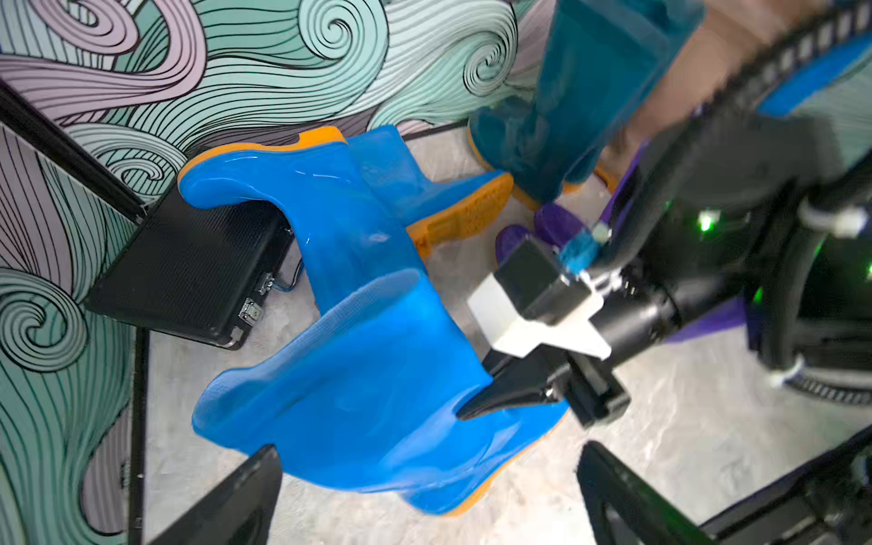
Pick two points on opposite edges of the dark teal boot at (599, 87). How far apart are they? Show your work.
Real span ≈ 14.2 cm
Endpoints: (545, 48), (632, 112)
Apparent span = √((632 - 545)² + (112 - 48)²) = 108 px
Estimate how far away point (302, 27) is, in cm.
46.5
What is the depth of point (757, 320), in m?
0.178
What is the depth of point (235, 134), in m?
0.553
